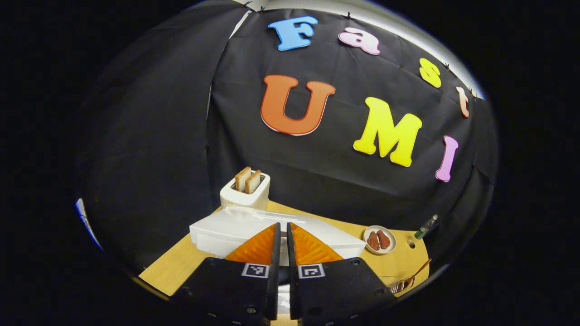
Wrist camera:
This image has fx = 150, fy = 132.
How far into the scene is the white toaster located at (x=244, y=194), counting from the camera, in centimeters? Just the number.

41.4

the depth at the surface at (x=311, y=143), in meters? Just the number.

0.595

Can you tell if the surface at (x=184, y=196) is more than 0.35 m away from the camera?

Yes

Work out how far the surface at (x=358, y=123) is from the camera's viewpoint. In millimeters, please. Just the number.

536

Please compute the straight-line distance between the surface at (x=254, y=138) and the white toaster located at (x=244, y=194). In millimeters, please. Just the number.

315

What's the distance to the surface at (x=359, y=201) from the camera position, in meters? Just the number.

0.645

